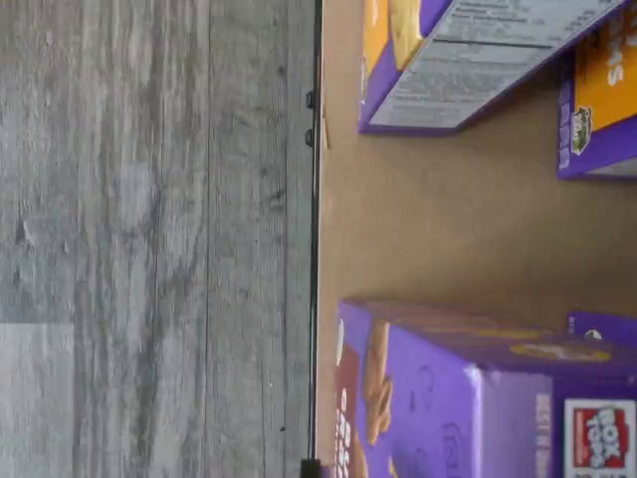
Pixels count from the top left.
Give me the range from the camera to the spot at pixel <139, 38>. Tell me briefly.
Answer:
Roughly 0.365 m from the viewpoint.
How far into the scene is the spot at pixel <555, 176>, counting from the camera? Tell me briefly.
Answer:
Depth: 0.312 m.
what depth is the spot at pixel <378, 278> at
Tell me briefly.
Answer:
It's 0.306 m away.
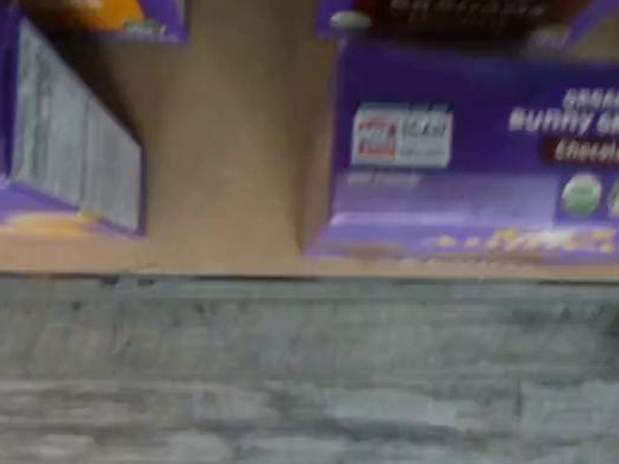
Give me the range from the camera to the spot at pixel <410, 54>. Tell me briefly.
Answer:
Roughly 0.193 m from the viewpoint.
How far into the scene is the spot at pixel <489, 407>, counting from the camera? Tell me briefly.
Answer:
Depth: 0.457 m.
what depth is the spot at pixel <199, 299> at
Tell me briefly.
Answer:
It's 0.453 m away.
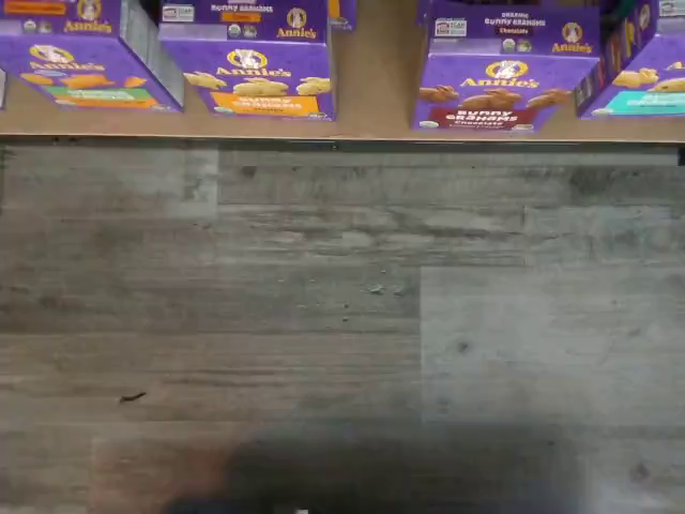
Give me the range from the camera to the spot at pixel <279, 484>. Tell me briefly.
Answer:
Roughly 0.765 m from the viewpoint.
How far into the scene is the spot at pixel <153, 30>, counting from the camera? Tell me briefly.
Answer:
Depth: 0.612 m.
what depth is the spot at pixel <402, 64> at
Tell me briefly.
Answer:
It's 0.734 m away.
